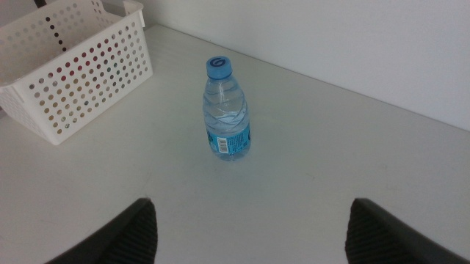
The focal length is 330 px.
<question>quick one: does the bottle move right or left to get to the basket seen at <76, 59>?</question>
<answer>Left</answer>
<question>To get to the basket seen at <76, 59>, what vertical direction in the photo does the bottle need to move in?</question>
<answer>Up</answer>
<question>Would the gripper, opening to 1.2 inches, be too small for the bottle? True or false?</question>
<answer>True</answer>
